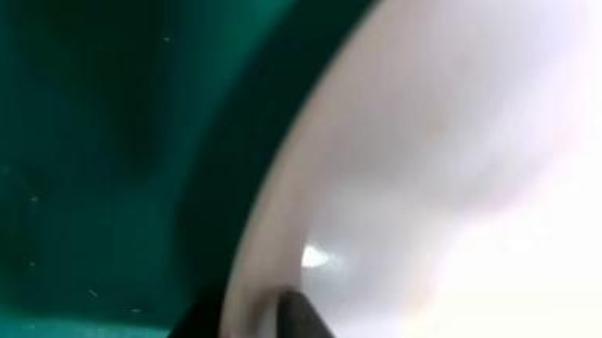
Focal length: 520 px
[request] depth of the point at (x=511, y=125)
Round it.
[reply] 4 inches
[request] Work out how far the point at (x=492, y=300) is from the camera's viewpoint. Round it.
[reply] 4 inches
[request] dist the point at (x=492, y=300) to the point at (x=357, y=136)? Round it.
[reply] 2 inches
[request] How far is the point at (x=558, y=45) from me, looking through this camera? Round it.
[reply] 4 inches
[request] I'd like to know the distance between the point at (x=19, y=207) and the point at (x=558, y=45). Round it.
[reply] 4 inches
